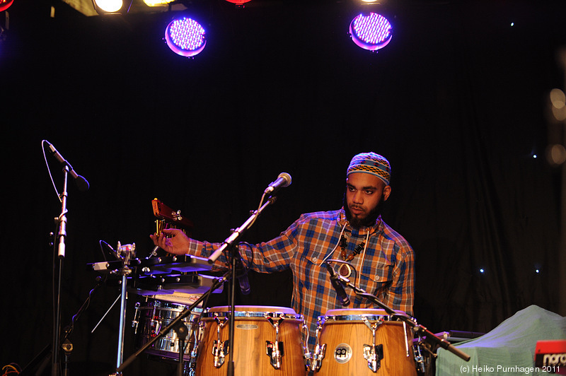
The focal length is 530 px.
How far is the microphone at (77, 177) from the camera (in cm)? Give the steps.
Edges: (45, 140), (84, 191)
Actual span across the view ≈ 42.3 cm
Span in pixels = √((84 − 45)² + (191 − 140)²) = 64 px
Depth = focal length × actual span / span in pixels = 530 × 42.3 / 64 = 350.3 cm
